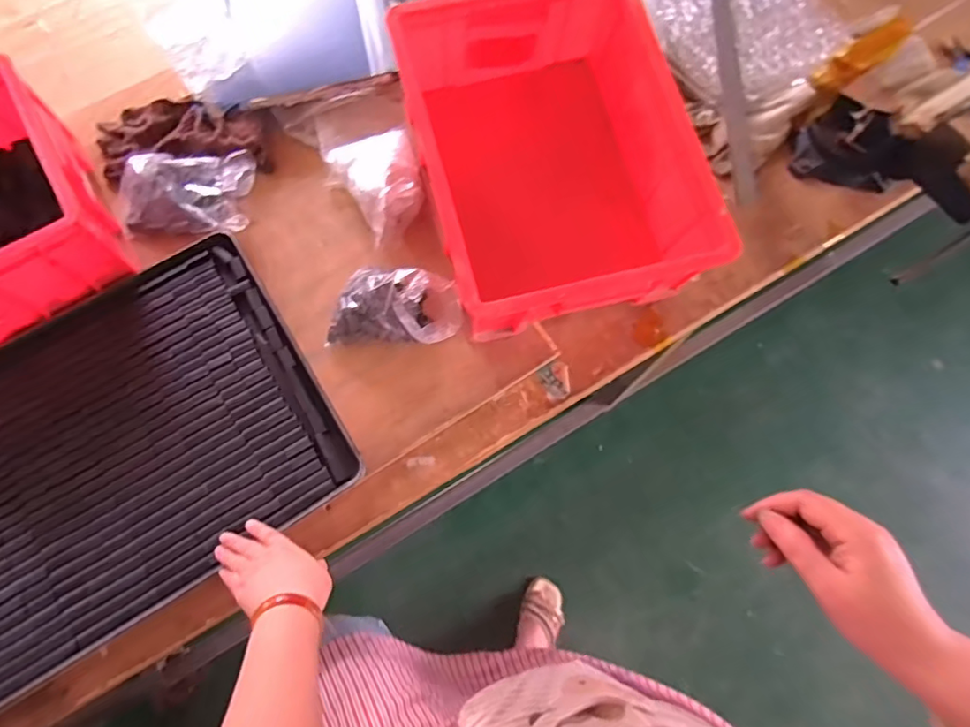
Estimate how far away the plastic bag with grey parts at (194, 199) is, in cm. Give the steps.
Edges: (117, 192), (250, 191)
Physical size ≈ 18.5 cm
Apparent size = √((250 − 117)² + (192 − 191)²) = 133 px
Focal length ≈ 550 px
Distance from the camera = focal length × physical size / apparent size = 550 × 18.5 / 133 = 76.5 cm
